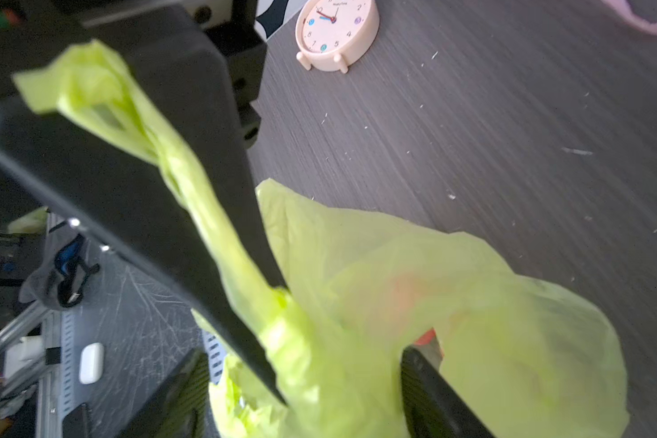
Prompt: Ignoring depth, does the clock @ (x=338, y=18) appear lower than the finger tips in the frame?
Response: no

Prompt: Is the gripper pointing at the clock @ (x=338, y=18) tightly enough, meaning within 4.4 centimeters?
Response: no

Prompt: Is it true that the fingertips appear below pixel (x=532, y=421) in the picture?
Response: no

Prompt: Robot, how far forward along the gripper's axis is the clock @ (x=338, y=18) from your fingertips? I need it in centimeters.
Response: 43.6

